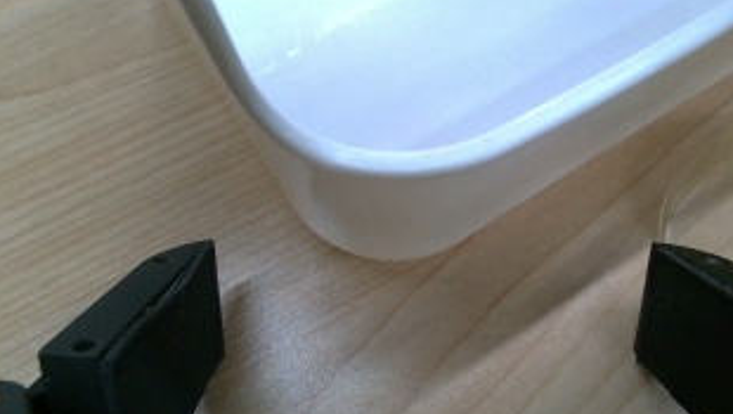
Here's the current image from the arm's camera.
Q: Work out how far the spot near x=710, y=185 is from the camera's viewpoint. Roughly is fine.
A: roughly 12 cm
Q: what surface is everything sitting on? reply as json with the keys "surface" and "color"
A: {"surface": "wood-grain tabletop", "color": "light brown"}
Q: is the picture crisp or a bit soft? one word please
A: soft
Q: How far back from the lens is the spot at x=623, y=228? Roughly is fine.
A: roughly 11 cm
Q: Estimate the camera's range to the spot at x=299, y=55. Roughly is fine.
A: roughly 14 cm
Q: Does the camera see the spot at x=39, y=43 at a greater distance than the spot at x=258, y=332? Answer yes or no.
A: yes
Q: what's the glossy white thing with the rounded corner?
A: a shallow tray or dish
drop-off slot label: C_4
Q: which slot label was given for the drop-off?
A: the drop-off slot label is C_4.
